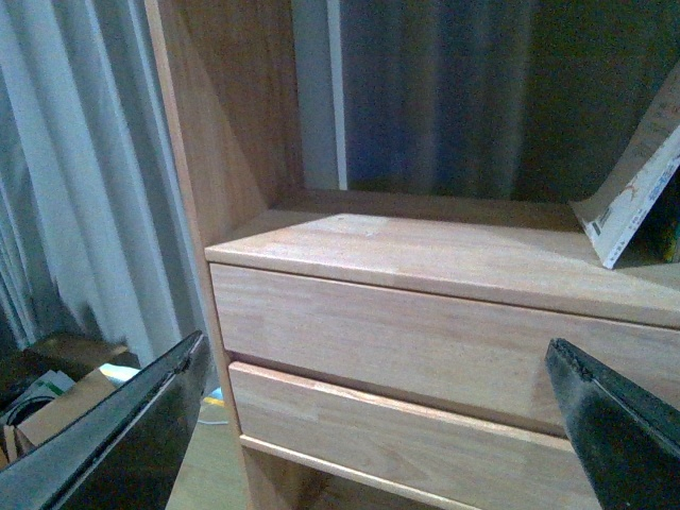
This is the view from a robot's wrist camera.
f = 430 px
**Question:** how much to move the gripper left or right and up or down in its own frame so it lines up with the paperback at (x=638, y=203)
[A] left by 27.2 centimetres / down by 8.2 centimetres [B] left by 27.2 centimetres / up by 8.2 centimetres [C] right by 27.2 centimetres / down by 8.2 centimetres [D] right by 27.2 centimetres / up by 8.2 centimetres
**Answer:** C

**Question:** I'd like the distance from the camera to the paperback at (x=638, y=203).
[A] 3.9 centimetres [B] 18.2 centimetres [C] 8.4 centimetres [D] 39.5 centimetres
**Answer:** D

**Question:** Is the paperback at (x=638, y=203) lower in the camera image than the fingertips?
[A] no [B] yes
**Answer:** A

